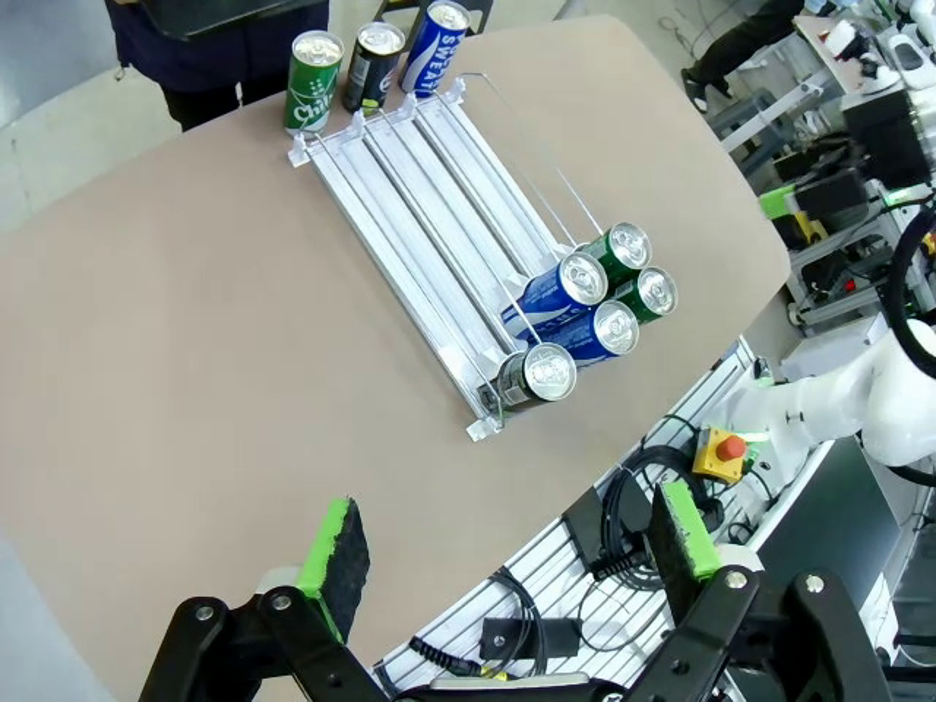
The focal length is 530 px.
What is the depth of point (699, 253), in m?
0.75
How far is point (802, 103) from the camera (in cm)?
204.0
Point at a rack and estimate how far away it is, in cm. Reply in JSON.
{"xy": [449, 227], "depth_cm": 59.5}
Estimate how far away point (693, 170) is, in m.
0.80
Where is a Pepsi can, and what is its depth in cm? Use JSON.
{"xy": [557, 296], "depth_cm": 48.3}
